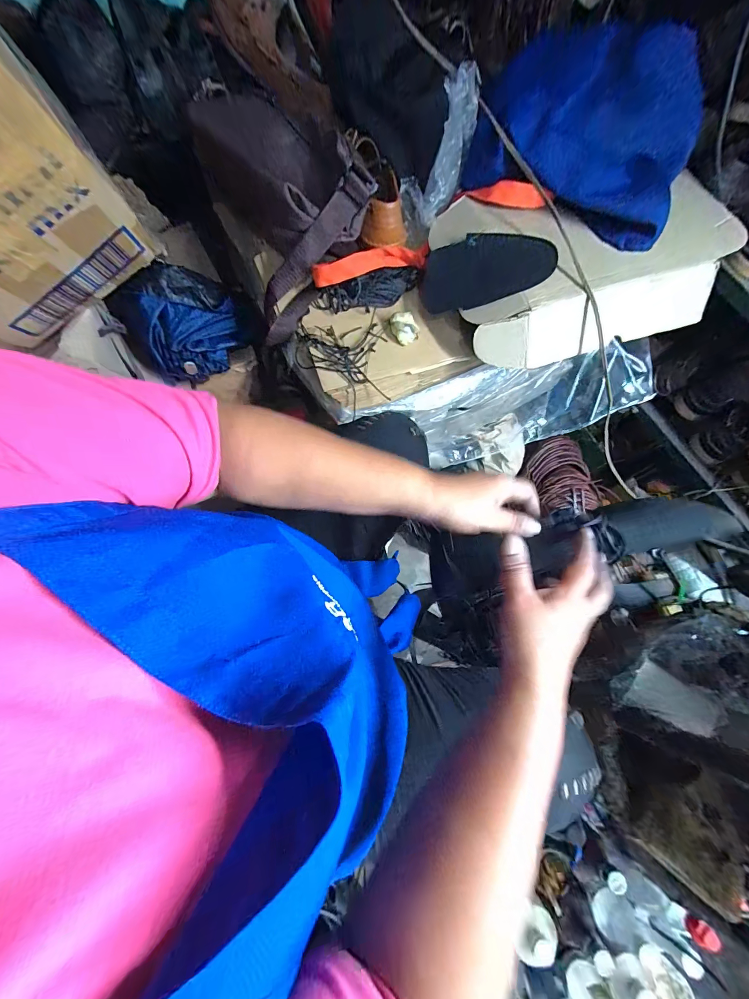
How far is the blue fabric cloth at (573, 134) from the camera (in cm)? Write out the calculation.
Edges: (473, 133), (699, 133)
Physical span ≈ 29.0 cm
Span in pixels = 699 - 473 = 226 px
Focal length ≈ 340 px
Depth = focal length * physical span / span in pixels = 340 * 29.0 / 226 = 43.6 cm
